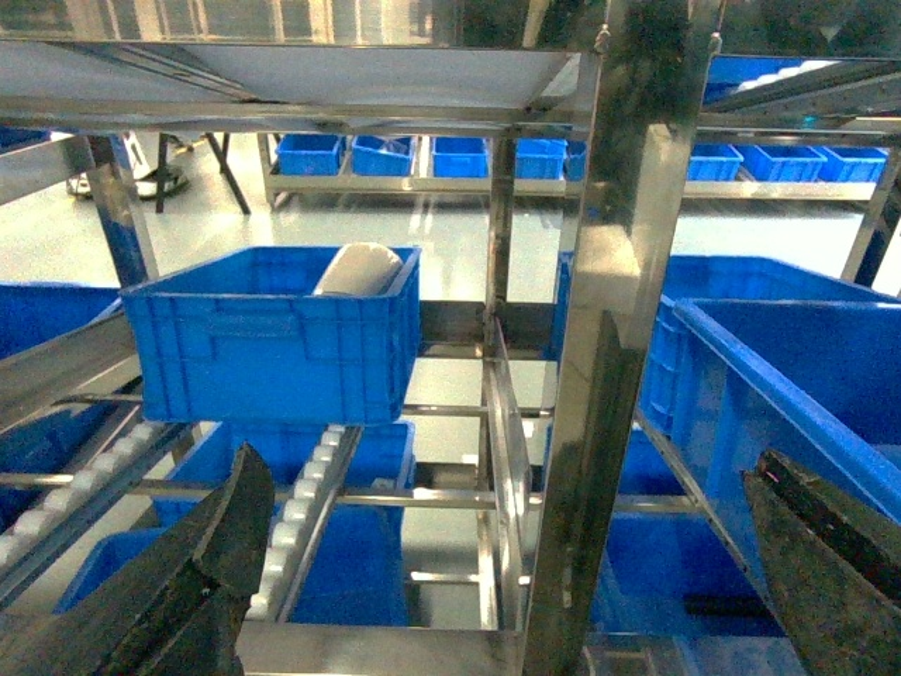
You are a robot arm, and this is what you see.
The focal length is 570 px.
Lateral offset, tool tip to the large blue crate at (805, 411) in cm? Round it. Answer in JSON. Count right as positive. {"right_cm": 22}
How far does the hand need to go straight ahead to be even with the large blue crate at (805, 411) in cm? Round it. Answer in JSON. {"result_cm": 22}
